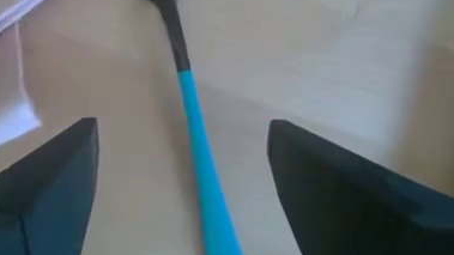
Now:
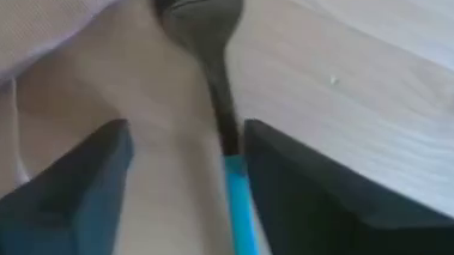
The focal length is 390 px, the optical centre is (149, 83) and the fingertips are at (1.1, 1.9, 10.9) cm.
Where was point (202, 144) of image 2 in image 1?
[163, 66]
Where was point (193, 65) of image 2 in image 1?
[154, 12]
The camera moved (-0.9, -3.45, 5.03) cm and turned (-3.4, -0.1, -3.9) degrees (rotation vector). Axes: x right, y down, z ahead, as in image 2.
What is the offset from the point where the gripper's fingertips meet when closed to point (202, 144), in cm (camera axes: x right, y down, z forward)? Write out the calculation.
In image 1: (163, 66)
Lens distortion: small
Without the rotation = (163, 66) rotated by (3.4, 0.1, 3.9) degrees = (166, 44)
Disparity in y = 44 - 144 = -100 px
Pixels from centre = 44 - 83 = -39 px
Depth = (focal length * move down - pixels from centre * move ahead) / disparity = (390 * (-3.45) - (-39) * 5.03) / (-100) = (-1345.5 - (-196.17)) / (-100) = -1149.33 / (-100) = 11.5 cm
Right of the camera = (x - centre x) * depth / focal length = (202 - 149) * 11.5 / 390 = 1.6 cm
Down from the camera = (y - centre y) * depth / focal length = (144 - 83) * 11.5 / 390 = 1.8 cm
From the fingertips = (right, down, depth) - fingertips = (1.6, 1.8, 11.5) - (1.1, 1.9, 10.9) = (0.5, -0.1, 0.6) cm
Between the fingers? maybe
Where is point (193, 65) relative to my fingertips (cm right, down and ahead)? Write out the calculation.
In image 1: (154, 12)
Lens distortion: small
Without the rotation = (154, 12) rotated by (3.4, 0.1, 3.9) degrees = (160, -12)
Disparity in y = -12 - 65 = -77 px
Pixels from centre = -12 - 83 = -95 px
Depth = (focal length * move down - pixels from centre * move ahead) / disparity = (390 * (-3.45) - (-95) * 5.03) / (-77) = (-1345.5 - (-477.85)) / (-77) = -867.65 / (-77) = 11.3 cm
Right of the camera = (x - centre x) * depth / focal length = (193 - 149) * 11.3 / 390 = 1.3 cm
Down from the camera = (y - centre y) * depth / focal length = (65 - 83) * 11.3 / 390 = -0.5 cm
From the fingertips = (right, down, depth) - fingertips = (1.3, -0.5, 11.3) - (1.1, 1.9, 10.9) = (0.2, -2.4, 0.4) cm
Between the fingers? no
